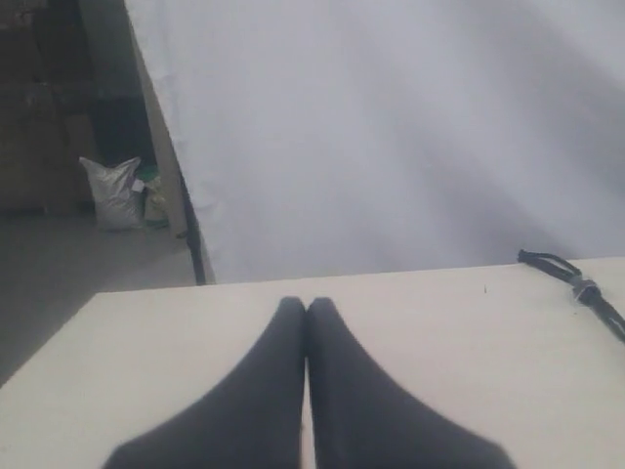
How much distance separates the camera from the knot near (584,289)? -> 0.577 meters.
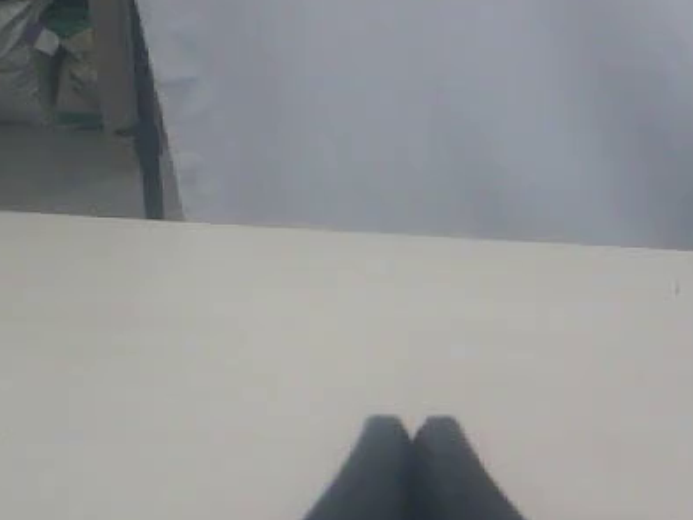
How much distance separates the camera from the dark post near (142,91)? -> 0.887 meters.
